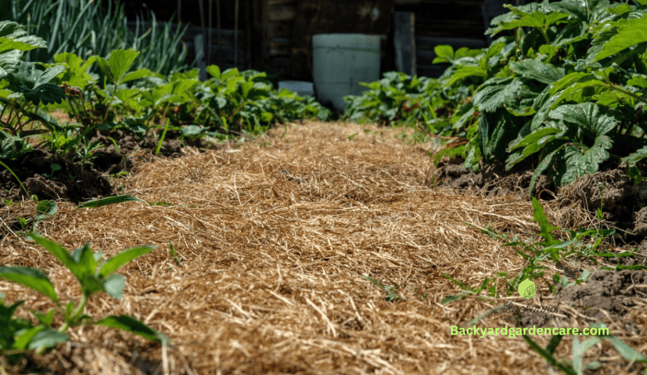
<question>Which is the far one, pixel 492,168 or the white bucket at 344,65?</question>
<answer>white bucket at 344,65</answer>
<question>I need to know: is the green leaf at 133,327 over 90 cm from the camera?</question>
<answer>Nope.</answer>
<question>What is the depth value of the grass blade at 108,201 (centimetres)? A rough figure will do. Just the number.</question>
<answer>79</answer>
<question>Check whether the distance from the camera to the serrated leaf at 586,117 exceeds 130 cm.</question>
<answer>Nope.</answer>
<question>Which of pixel 349,65 and pixel 334,254 is at the greater distance from the camera?</question>
<answer>pixel 349,65</answer>
<question>distance from camera to pixel 403,257 (centimetres)? A rough figure will do. Just the number.</question>
<answer>74</answer>
<question>Measure how far the green leaf at 133,327 and the serrated leaf at 586,117 are from each other. Measure in centimetres. A rough figure will do. Just the number.</question>
<answer>69</answer>
